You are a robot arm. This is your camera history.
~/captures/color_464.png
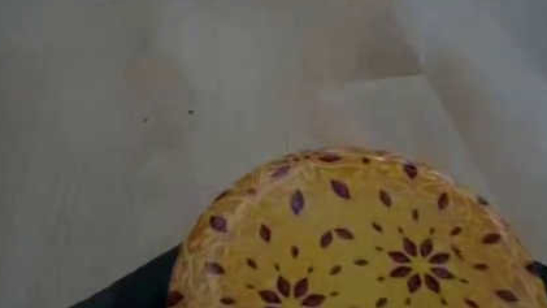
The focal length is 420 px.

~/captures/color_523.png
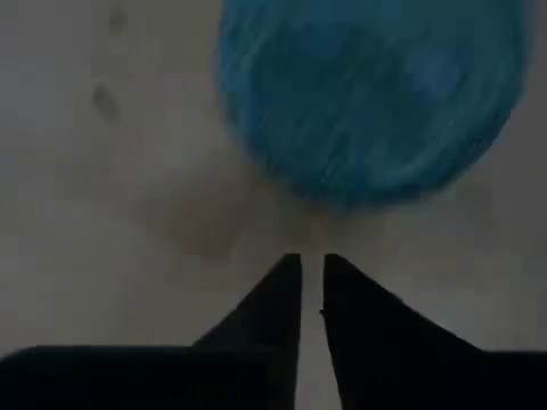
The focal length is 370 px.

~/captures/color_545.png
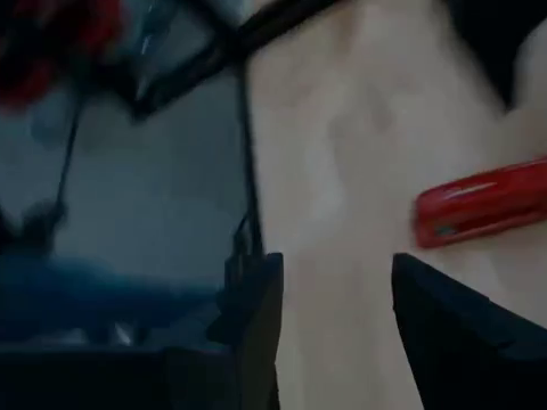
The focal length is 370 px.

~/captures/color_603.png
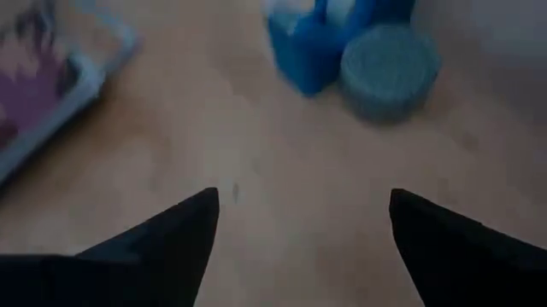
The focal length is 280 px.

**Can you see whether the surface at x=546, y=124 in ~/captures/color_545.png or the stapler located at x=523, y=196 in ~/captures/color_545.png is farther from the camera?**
surface at x=546, y=124 in ~/captures/color_545.png

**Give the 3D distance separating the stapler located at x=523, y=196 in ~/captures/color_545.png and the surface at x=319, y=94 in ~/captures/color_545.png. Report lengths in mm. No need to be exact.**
322

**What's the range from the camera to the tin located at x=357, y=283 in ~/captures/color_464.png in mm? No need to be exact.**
66

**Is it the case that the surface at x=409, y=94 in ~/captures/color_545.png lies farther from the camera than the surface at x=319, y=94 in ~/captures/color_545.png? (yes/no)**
no

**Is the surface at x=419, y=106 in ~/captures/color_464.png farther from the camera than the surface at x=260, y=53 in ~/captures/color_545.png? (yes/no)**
no

